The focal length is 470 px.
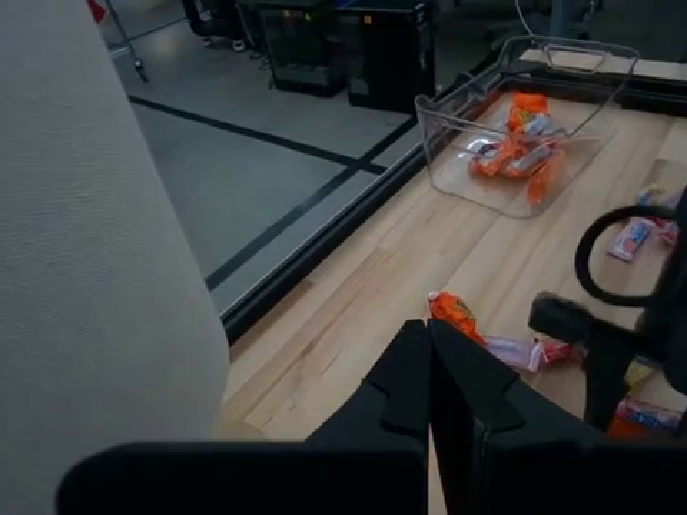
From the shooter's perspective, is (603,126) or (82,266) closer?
(82,266)

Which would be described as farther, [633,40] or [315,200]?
[633,40]

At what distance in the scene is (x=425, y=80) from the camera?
8.184ft

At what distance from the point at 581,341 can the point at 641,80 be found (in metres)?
0.575

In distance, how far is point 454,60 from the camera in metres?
2.834

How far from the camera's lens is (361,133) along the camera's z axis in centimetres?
247.2

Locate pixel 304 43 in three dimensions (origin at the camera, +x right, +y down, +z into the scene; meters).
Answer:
(-0.231, -1.279, 2.794)

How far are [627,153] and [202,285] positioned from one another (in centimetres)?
56.1

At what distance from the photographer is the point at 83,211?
12.6 centimetres

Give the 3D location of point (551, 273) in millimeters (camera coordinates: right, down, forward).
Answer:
(199, 16, 429)

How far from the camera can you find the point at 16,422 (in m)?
0.118

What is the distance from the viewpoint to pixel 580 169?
0.542 metres

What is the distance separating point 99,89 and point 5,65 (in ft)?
0.087

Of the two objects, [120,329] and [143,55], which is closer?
[120,329]

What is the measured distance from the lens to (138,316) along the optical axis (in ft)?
0.475

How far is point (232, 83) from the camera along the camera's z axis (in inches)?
130.25

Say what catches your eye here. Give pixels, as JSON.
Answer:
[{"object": "clear tray", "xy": [517, 143]}]

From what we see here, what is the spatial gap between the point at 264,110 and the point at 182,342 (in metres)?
2.902
